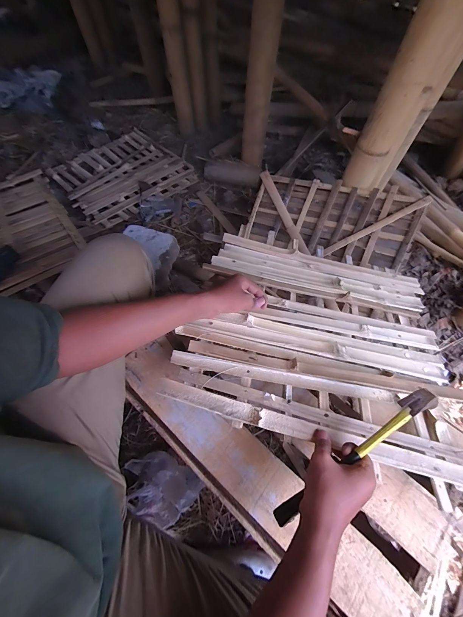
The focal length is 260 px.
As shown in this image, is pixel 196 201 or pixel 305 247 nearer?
pixel 305 247

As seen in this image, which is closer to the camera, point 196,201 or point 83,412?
point 83,412

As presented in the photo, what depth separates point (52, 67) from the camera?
1.301 m

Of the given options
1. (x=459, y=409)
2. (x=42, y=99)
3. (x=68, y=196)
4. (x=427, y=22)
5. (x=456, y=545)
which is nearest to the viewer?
(x=427, y=22)

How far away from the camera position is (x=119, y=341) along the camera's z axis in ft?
1.258

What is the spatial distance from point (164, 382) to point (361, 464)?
0.982ft

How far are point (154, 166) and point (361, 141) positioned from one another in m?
0.884

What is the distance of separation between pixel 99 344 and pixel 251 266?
363 mm

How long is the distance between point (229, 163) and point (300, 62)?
706 millimetres

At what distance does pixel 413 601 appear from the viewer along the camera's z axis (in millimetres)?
364

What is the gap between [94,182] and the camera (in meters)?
1.086

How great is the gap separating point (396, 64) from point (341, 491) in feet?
2.722

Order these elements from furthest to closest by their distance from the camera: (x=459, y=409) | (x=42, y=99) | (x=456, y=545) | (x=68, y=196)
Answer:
(x=42, y=99) > (x=68, y=196) > (x=459, y=409) > (x=456, y=545)

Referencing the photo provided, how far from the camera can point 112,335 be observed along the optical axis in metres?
0.376

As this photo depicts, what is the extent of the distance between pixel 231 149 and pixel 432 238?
94.6 centimetres

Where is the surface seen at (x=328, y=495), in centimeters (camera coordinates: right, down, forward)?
(11.4, 22.0, 30.5)

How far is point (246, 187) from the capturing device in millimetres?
1163

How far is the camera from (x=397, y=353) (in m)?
0.516

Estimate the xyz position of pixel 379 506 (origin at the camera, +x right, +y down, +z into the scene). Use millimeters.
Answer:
(235, 316, 412)

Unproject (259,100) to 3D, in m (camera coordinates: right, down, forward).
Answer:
(0.104, -0.770, 0.940)

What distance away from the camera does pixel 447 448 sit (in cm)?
41.5

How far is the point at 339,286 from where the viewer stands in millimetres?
595

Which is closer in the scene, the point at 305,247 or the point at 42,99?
the point at 305,247
